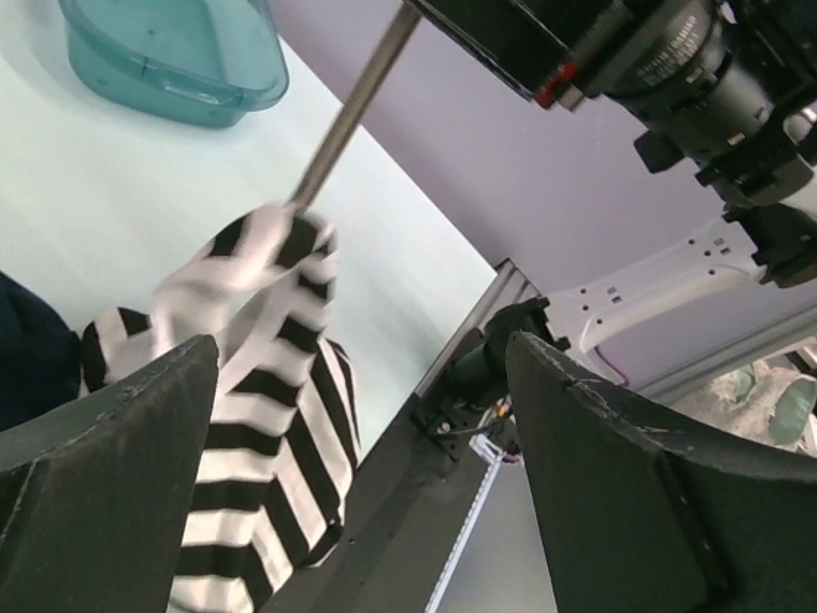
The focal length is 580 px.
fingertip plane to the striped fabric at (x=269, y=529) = 4 cm
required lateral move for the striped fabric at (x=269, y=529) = left
